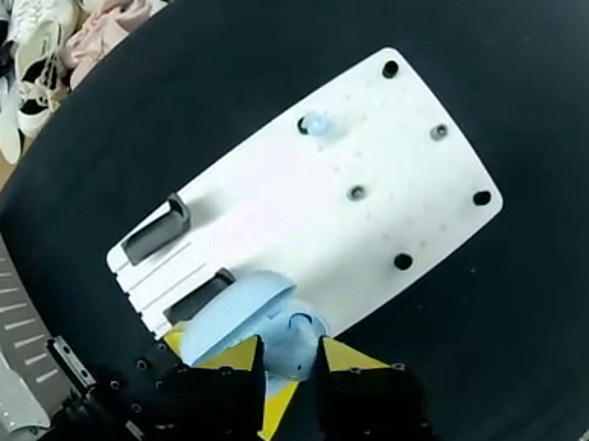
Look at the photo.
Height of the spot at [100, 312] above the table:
0.0 cm.
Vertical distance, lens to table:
24.0 cm.
